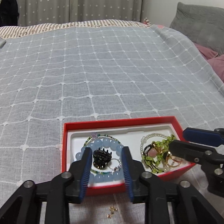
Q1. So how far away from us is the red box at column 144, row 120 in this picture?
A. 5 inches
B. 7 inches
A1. B.

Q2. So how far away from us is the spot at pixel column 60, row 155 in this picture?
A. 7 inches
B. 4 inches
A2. A.

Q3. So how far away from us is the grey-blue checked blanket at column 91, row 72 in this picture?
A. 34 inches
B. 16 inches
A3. B.

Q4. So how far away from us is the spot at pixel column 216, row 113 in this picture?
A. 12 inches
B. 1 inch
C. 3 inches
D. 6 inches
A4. A.

